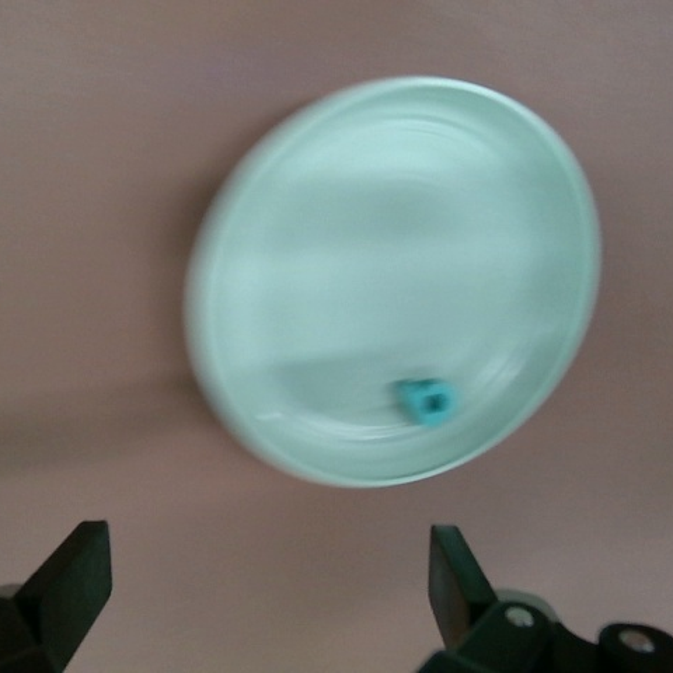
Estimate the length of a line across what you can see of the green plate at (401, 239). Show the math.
True size ≈ 19.8 cm
Opposite edges: (392, 79), (392, 483)
Size in pixels = 483 − 79 = 404 px
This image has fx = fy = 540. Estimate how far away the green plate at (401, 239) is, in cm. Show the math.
Depth = focal length × true size / size in pixels = 540 × 19.8 / 404 = 26.5 cm
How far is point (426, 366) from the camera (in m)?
0.292
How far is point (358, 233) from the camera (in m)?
0.255
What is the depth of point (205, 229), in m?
0.245
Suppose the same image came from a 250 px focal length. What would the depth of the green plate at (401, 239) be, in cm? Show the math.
Depth = focal length × true size / size in pixels = 250 × 19.8 / 404 = 12.3 cm
